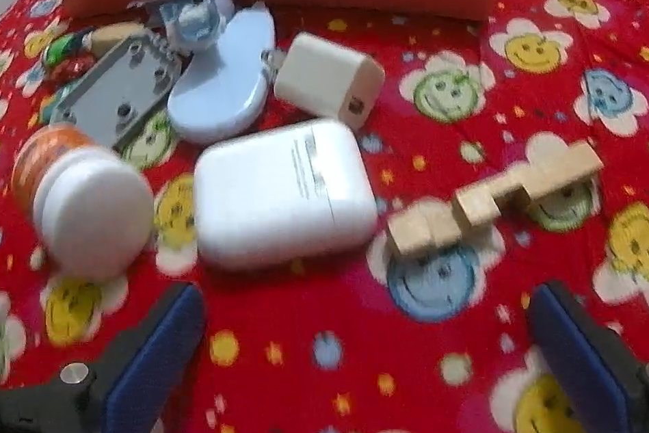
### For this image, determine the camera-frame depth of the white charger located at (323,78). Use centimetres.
13.9

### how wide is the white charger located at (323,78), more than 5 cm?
Nope.

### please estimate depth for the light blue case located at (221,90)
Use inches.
6.0

